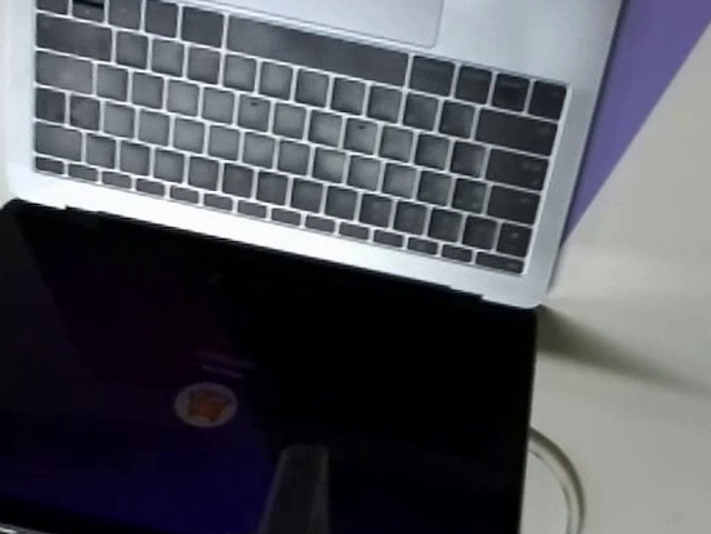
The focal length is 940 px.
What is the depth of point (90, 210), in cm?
53.3
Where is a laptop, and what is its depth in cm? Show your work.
Position in the image: (304, 76)
Edge pixels: (9, 110), (593, 110)
Span in the image = 593 - 9 = 584 px
Real span ≈ 31.3 cm
Depth = focal length * real span / span in the image = 940 * 31.3 / 584 = 50.4 cm
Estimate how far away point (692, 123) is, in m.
0.489
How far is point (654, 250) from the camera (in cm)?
51.9
